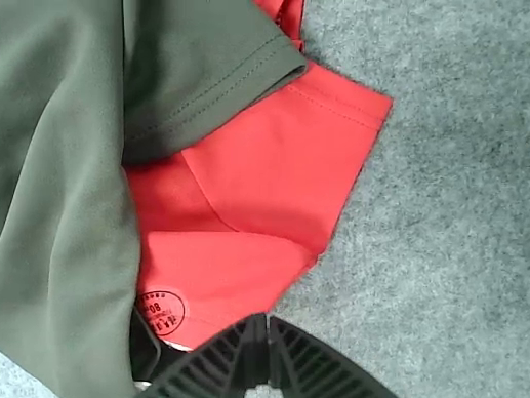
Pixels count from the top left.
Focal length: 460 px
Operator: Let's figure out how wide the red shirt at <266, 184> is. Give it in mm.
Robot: 82 mm
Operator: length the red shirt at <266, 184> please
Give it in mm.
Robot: 134 mm
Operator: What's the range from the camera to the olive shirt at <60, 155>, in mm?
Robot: 202 mm
